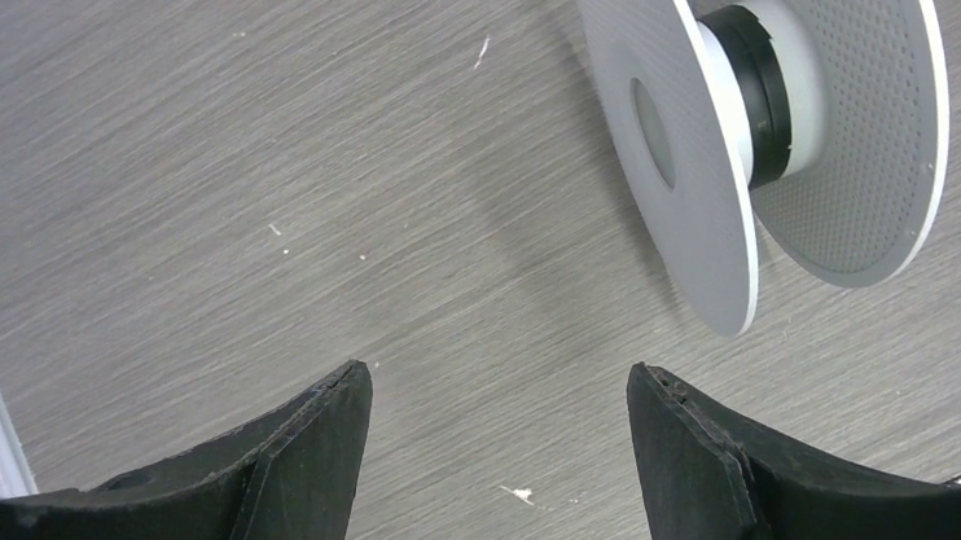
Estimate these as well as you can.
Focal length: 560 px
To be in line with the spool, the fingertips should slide 10.4 centimeters to the right.
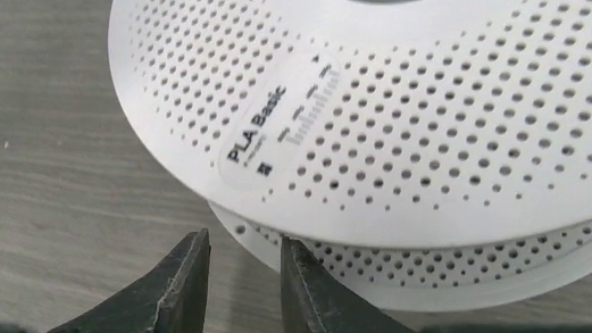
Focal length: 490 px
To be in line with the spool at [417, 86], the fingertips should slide 4.3 centimeters to the right.
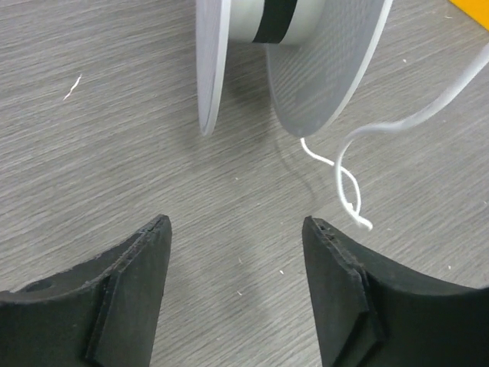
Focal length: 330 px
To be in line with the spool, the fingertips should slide 4.8 centimeters to the right.
